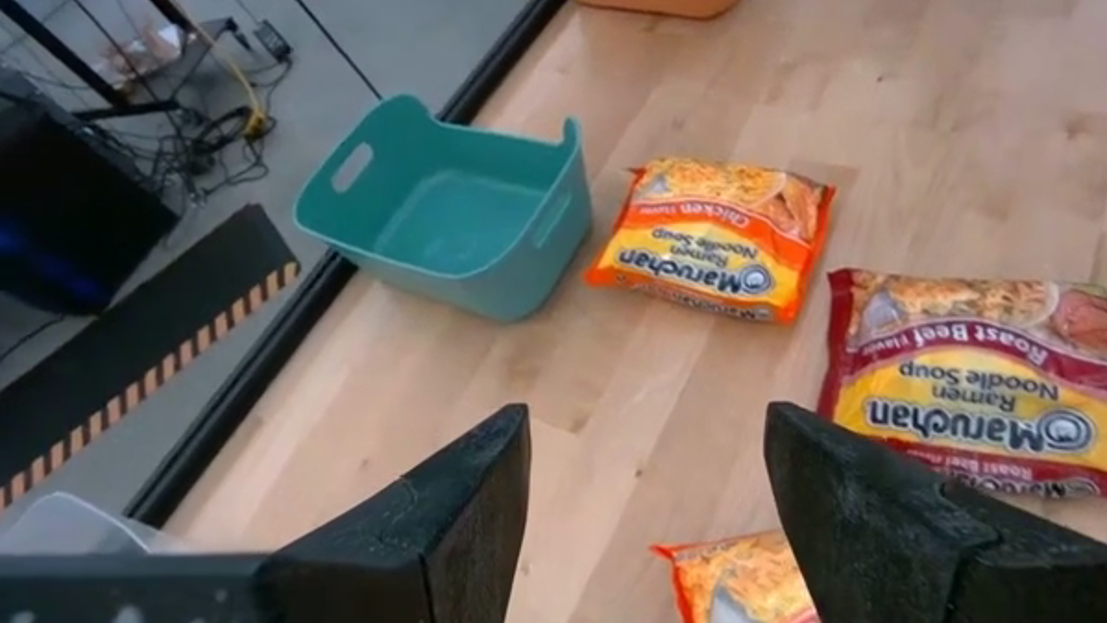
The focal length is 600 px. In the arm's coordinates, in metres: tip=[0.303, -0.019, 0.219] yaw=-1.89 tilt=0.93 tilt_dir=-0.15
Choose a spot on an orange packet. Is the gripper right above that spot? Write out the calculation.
Orange packet: at (740, 596)
Going straight down, the gripper lands at: (717, 601)
Offset right in the picture ~ 0.011 m
Offset up in the picture ~ 0.003 m
Picture right, in the arm's axes = (cos(yaw), sin(yaw)) = (cos(-1.89), sin(-1.89)) = (-0.314, -0.949)
Picture up, in the arm's axes = (-sin(yaw), cos(yaw)) = (0.949, -0.314)
Move = offset right * picture right + offset up * picture up = 0.011 * (-0.314, -0.949) + 0.003 * (0.949, -0.314) = (-0.001, -0.011) m
New position = tip + move = (0.303, -0.019) + (-0.001, -0.011) = (0.302, -0.030) m
Distance to move = sqrt((-0.001)**2 + (-0.011)**2) = 0.011 m
Lined up (within 0.02 m)? 0.011 < 0.02, so yes
